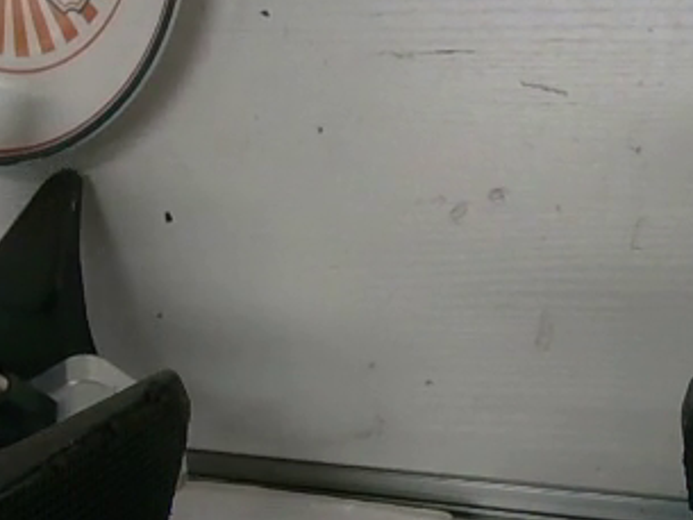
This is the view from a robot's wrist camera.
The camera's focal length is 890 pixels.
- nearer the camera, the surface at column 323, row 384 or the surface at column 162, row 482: The surface at column 162, row 482.
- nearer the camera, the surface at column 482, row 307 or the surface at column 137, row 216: The surface at column 482, row 307.
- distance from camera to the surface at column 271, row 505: 358 millimetres.
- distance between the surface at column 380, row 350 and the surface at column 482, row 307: 44 millimetres.
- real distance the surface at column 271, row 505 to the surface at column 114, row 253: 119 millimetres.
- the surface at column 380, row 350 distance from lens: 335 millimetres.
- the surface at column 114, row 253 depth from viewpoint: 373 millimetres.
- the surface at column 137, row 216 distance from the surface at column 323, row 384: 100 millimetres.
